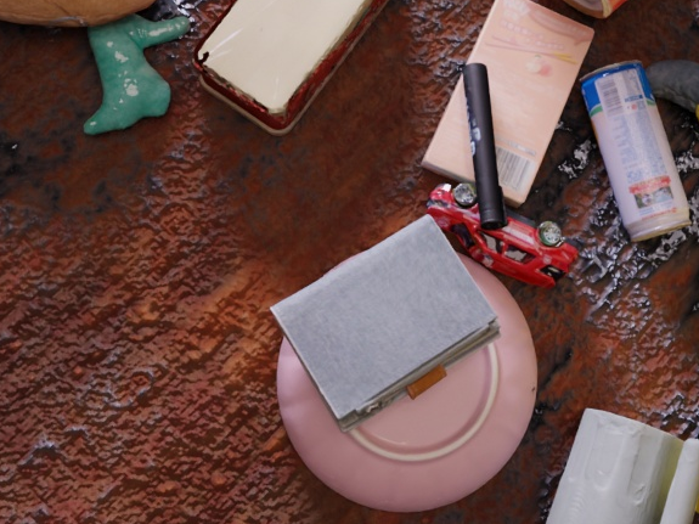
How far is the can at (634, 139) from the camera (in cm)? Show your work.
Opposite edges: (609, 65), (663, 234)
Physical size parallel to the image plane ≈ 13.9 cm
Apparent size = √((663 − 609)² + (234 − 65)²) = 177 px
Focal length ≈ 1120 px
Distance = focal length × physical size ÷ apparent size = 1120 × 13.9 ÷ 177 = 88.0 cm
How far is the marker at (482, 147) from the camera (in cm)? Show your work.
Opposite edges: (472, 62), (493, 230)
Physical size parallel to the image plane ≈ 12.6 cm
Apparent size = √((493 − 472)² + (230 − 62)²) = 169 px
Distance = focal length × physical size ÷ apparent size = 1120 × 12.6 ÷ 169 = 83.5 cm
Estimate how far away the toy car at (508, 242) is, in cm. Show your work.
Opposite edges: (426, 202), (570, 269)
Physical size parallel to the image plane ≈ 11.9 cm
Apparent size = √((570 − 426)² + (269 − 202)²) = 159 px
Distance = focal length × physical size ÷ apparent size = 1120 × 11.9 ÷ 159 = 83.8 cm
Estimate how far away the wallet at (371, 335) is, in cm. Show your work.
Opposite edges: (305, 369), (467, 270)
Physical size parallel to the image plane ≈ 13.2 cm
Apparent size = √((467 − 305)² + (369 − 270)²) = 190 px
Distance = focal length × physical size ÷ apparent size = 1120 × 13.2 ÷ 190 = 77.8 cm
